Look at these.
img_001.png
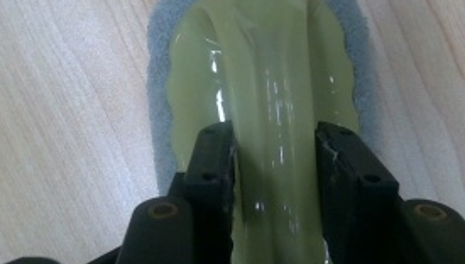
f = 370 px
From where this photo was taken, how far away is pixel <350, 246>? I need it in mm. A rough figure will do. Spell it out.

seventy-eight millimetres

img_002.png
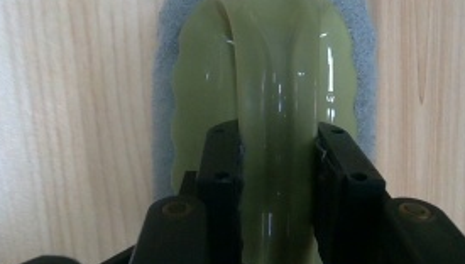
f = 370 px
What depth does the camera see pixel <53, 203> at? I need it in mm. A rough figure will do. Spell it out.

one hundred sixty-one millimetres

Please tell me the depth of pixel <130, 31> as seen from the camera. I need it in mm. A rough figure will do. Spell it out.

one hundred sixty-six millimetres

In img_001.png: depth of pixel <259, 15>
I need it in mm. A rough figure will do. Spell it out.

eighty-nine millimetres

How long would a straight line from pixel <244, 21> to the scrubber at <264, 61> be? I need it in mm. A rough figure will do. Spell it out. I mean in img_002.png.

eleven millimetres

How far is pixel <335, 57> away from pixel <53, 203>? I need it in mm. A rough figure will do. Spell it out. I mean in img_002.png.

one hundred thirty-three millimetres

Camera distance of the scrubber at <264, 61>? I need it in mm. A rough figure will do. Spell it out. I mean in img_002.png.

ninety millimetres

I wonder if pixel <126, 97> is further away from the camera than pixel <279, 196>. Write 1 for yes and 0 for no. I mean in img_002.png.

1

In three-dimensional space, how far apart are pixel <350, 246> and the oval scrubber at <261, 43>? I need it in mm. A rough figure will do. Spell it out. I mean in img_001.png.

fifty-one millimetres

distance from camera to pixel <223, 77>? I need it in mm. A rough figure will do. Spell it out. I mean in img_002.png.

ninety-six millimetres

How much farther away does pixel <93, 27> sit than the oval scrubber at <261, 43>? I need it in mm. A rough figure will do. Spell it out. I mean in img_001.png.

sixty millimetres

